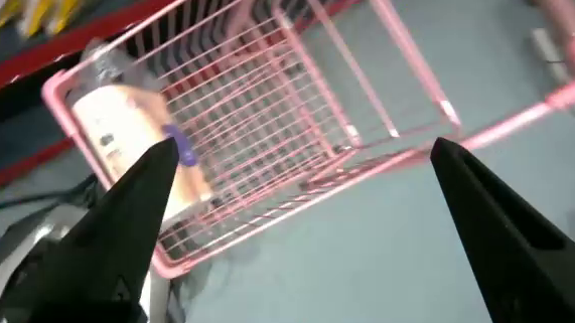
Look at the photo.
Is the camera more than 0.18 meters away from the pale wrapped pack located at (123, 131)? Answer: Yes.
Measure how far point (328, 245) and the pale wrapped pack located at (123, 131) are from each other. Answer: About 0.922 meters.
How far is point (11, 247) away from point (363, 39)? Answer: About 1.301 meters.
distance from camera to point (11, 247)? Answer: About 0.820 meters.
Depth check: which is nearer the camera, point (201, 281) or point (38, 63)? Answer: Point (38, 63).
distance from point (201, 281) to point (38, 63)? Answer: About 0.808 meters.
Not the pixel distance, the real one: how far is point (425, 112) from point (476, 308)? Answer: About 0.791 meters.
